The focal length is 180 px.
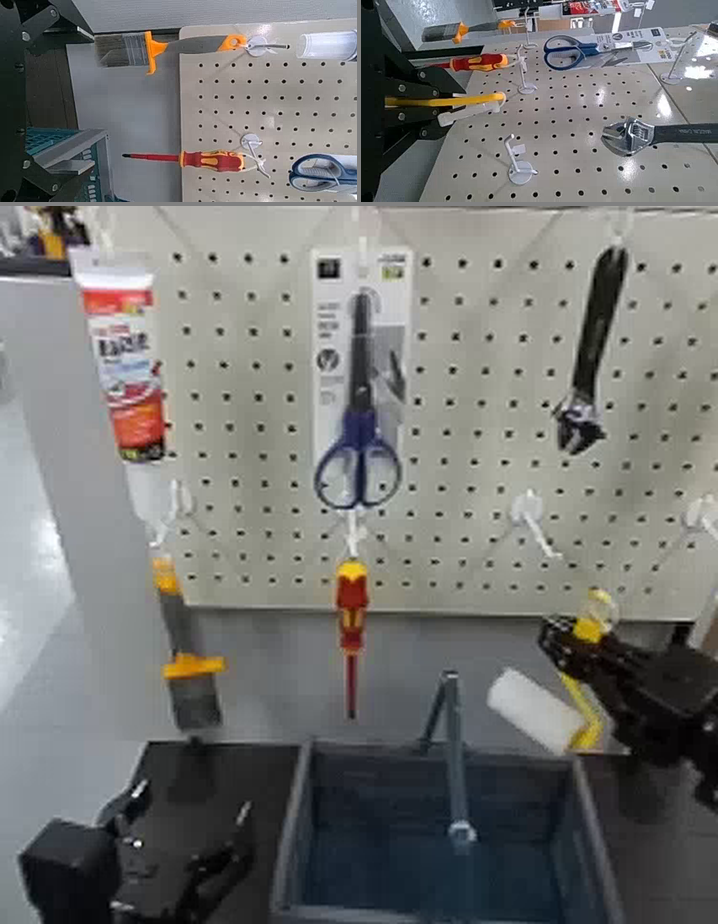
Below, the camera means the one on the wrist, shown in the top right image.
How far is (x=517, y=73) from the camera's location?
1.353 feet

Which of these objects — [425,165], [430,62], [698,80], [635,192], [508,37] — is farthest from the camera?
[508,37]

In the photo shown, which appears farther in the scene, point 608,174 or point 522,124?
point 522,124

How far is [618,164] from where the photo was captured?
0.248 meters

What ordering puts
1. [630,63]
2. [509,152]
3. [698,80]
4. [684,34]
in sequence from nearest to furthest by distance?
[509,152] → [630,63] → [698,80] → [684,34]

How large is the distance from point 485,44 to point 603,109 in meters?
0.400

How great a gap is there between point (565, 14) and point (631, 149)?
0.349 m

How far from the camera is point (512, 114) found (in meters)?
0.329

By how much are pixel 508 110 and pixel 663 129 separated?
0.239 meters

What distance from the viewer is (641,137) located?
0.175 metres

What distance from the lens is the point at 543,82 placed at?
15.04 inches

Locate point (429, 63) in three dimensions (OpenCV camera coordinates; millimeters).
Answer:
(-325, -114, 532)

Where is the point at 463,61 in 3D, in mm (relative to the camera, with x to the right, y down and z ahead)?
(-134, -70, 316)

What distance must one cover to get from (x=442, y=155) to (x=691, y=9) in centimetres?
297.4

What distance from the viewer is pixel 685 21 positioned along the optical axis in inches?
87.75

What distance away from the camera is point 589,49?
293mm

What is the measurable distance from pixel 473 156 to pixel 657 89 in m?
0.346

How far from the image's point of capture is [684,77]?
0.355 m

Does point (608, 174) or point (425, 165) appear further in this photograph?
point (425, 165)

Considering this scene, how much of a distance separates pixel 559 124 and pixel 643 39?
0.201 metres

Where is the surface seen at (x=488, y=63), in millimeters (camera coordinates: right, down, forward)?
(-88, -66, 308)

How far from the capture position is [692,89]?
332 mm

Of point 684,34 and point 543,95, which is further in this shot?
point 684,34
